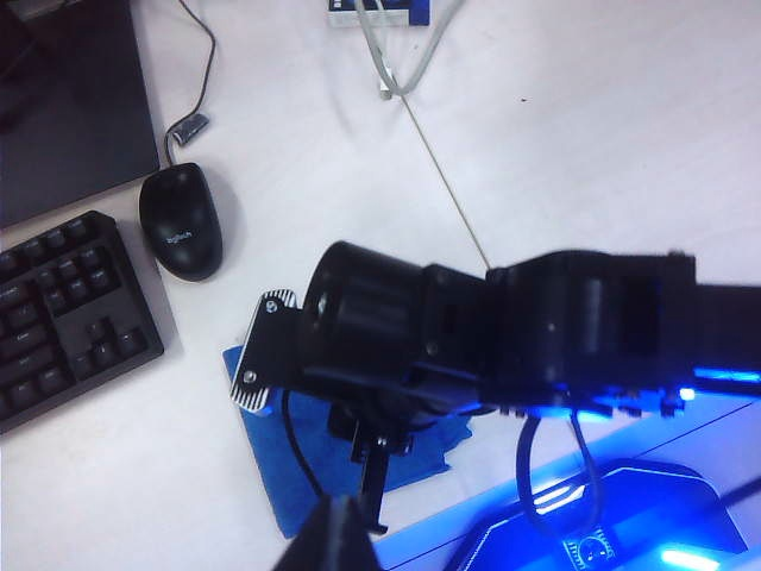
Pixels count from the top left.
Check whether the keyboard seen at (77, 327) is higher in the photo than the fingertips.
Yes.
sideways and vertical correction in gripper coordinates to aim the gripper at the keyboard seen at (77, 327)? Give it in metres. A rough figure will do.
Left by 0.25 metres, down by 0.17 metres.
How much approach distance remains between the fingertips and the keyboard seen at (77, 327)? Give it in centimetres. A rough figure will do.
Approximately 31 centimetres.
